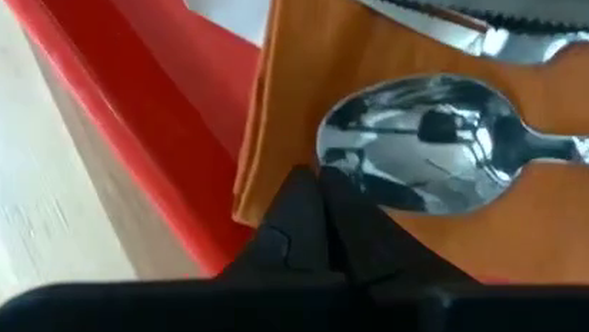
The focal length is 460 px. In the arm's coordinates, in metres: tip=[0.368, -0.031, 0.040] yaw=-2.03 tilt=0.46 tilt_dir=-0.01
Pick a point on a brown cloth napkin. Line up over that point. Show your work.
Brown cloth napkin: at (583, 226)
Where the gripper would land: (339, 181)
Error right in the picture ≈ 0.067 m
Error up in the picture ≈ -0.012 m
Picture right, in the arm's axes = (cos(yaw), sin(yaw)) = (cos(-2.03), sin(-2.03)) = (-0.443, -0.896)
Picture up, in the arm's axes = (-sin(yaw), cos(yaw)) = (0.896, -0.443)
Move = error right * picture right + error up * picture up = 0.067 * (-0.443, -0.896) + (-0.012) * (0.896, -0.443) = (-0.040, -0.055) m
Target = tip + move = (0.368, -0.031) + (-0.040, -0.055) = (0.328, -0.086) m
Distance to move = sqrt((-0.040)^2 + (-0.055)^2) = 0.068 m
Lined up to begin with (within 0.02 m)? 0.068 >= 0.02, so no
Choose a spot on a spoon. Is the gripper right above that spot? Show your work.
Spoon: at (431, 142)
Where the gripper would land: (339, 181)
Error right in the picture ≈ 0.026 m
Error up in the picture ≈ 0.012 m
Picture right, in the arm's axes = (cos(yaw), sin(yaw)) = (cos(-2.03), sin(-2.03)) = (-0.443, -0.896)
Picture up, in the arm's axes = (-sin(yaw), cos(yaw)) = (0.896, -0.443)
Move = error right * picture right + error up * picture up = 0.026 * (-0.443, -0.896) + 0.012 * (0.896, -0.443) = (-0.001, -0.029) m
Target = tip + move = (0.368, -0.031) + (-0.001, -0.029) = (0.367, -0.060) m
Distance to move = sqrt((-0.001)^2 + (-0.029)^2) = 0.029 m
Lined up (within 0.02 m)? 0.029 >= 0.02, so no
